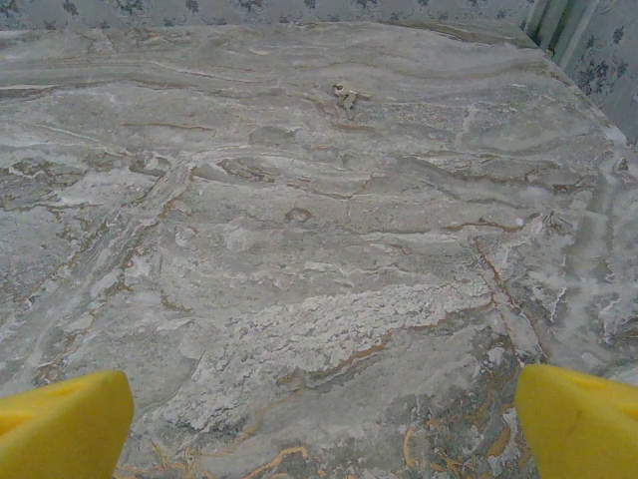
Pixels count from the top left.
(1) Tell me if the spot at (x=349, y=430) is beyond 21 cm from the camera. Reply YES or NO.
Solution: NO
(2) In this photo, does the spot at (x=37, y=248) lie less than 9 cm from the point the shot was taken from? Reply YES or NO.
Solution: NO
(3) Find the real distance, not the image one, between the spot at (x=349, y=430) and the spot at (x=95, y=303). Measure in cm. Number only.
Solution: 13.0
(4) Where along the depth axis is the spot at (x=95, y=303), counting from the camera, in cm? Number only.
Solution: 18.2
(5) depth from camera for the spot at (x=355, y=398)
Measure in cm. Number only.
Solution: 15.6
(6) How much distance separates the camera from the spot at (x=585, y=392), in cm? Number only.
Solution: 7.5
